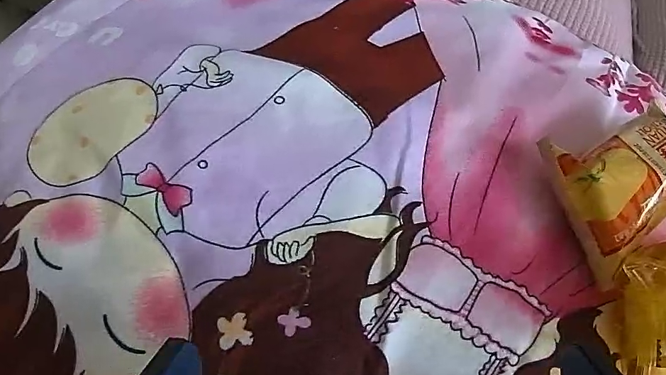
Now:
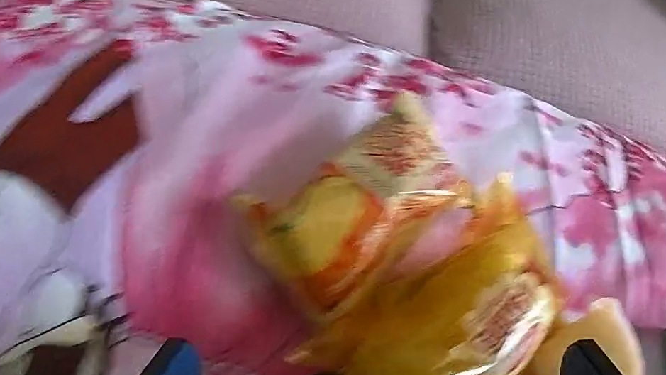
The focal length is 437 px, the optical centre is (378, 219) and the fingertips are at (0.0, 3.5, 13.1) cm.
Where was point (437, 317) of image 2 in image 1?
out of view
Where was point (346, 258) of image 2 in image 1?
[630, 214]
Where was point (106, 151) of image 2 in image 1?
[406, 76]
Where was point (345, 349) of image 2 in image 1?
[614, 289]
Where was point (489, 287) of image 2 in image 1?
out of view
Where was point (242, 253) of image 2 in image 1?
[541, 192]
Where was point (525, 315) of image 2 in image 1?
out of view
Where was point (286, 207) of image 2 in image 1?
[584, 163]
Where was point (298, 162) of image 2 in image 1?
[573, 133]
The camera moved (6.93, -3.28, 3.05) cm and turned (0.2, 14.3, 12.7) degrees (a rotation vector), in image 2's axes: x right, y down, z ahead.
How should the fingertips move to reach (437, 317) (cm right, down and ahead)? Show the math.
Match in image 1: out of view, so can't triangulate
Depth ≈ 12.5 cm
Right of the camera = (x - centre x) × depth / focal length = (437 - 378) × 12.5 / 437 = 1.7 cm
Down from the camera = (y - centre y) × depth / focal length = (317 - 219) × 12.5 / 437 = 2.8 cm
Offset = (right, down, depth) - fingertips = (1.7, 2.8, 12.5) - (0.0, 3.5, 13.1) = (1.7, -0.7, -0.6) cm
Would closing now pinch that exact spot? yes
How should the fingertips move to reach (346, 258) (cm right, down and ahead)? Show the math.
Match in image 1: (630, 214)
Lens distortion: too large to triangulate
Depth ≈ 14.7 cm
Right of the camera = (x - centre x) × depth / focal length = (346 - 378) × 14.7 / 437 = -1.1 cm
Down from the camera = (y - centre y) × depth / focal length = (258 - 219) × 14.7 / 437 = 1.3 cm
Offset = (right, down, depth) - fingertips = (-1.1, 1.3, 14.7) - (0.0, 3.5, 13.1) = (-1.1, -2.2, 1.6) cm
Would closing now pinch that exact spot? no
